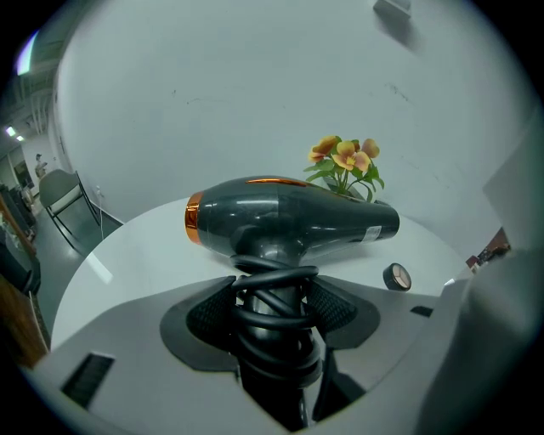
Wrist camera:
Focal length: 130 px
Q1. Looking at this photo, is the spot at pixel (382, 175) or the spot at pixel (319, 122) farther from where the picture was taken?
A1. The farther one is the spot at pixel (382, 175).

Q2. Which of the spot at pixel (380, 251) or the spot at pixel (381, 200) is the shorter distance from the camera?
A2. The spot at pixel (380, 251) is the nearer one.

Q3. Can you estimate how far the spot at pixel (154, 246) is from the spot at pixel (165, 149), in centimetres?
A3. Just about 37.9 centimetres.

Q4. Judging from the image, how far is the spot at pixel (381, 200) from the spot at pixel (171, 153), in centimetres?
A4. Roughly 69.6 centimetres in a straight line.

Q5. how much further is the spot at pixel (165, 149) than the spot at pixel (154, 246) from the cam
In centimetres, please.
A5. Around 18.9 centimetres deeper.

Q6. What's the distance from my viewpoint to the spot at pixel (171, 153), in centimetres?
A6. Around 33.4 centimetres.

